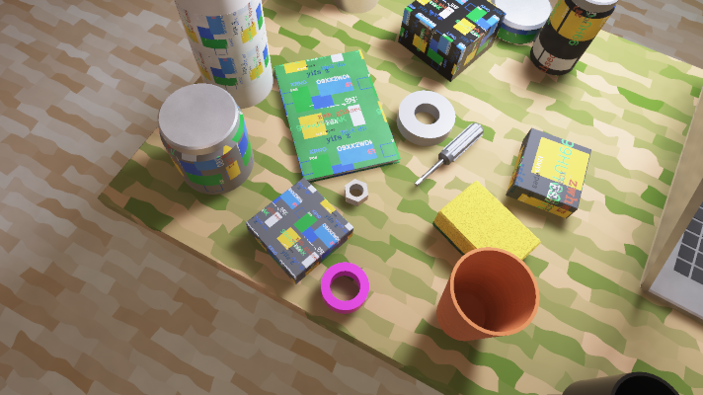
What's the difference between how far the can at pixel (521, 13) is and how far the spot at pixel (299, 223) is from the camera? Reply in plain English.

The can at pixel (521, 13) sits deeper in the scene than the spot at pixel (299, 223), by 13.7 centimeters.

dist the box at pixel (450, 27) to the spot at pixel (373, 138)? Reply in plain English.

From the box at pixel (450, 27) to the spot at pixel (373, 138) it is 17.3 centimeters.

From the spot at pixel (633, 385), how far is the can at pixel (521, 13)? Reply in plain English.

Taking depth into account, the spot at pixel (633, 385) and the can at pixel (521, 13) are 47.4 centimeters apart.

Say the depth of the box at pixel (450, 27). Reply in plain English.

The distance between the camera and the box at pixel (450, 27) comes out to 60.0 centimeters.

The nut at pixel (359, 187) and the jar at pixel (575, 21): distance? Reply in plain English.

Going straight from the nut at pixel (359, 187) to the jar at pixel (575, 21) covers 32.1 centimeters.

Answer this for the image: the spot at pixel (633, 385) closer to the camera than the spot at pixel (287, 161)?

yes

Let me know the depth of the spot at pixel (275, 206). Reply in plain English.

From the look of it, the spot at pixel (275, 206) is 52.3 centimeters from the camera.

